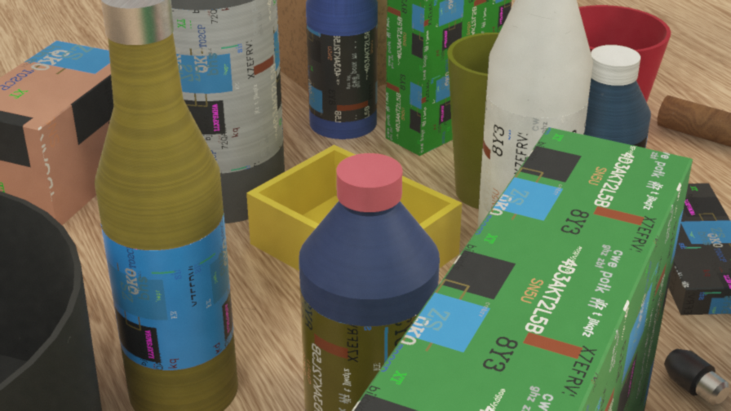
Let me know the depth of the box @ column 55, row 126. [cm] Answer in a sentence.
Along the camera's viewing axis, the box @ column 55, row 126 is 70.4 centimeters out.
From the camera's point of view, which is nearer: the bottle @ column 163, row 224 or the point at column 674, row 294? Answer in a sentence.
Between the bottle @ column 163, row 224 and the point at column 674, row 294, the one that comes first in depth is the bottle @ column 163, row 224.
Which one is farther, camera-wise: the plug @ column 696, row 376 or the point at column 261, row 155? Answer in a sentence.
Between the plug @ column 696, row 376 and the point at column 261, row 155, the one lying at greater depth is the point at column 261, row 155.
